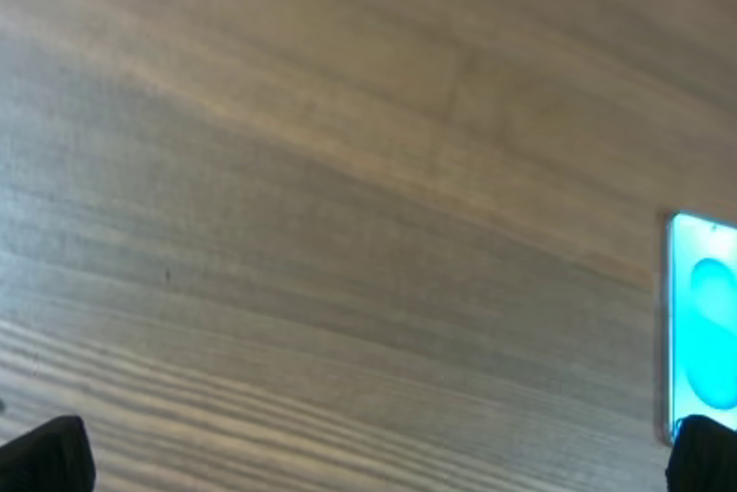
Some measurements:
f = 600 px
- the phone offset from gripper (L/R) (mm): 207 to the right
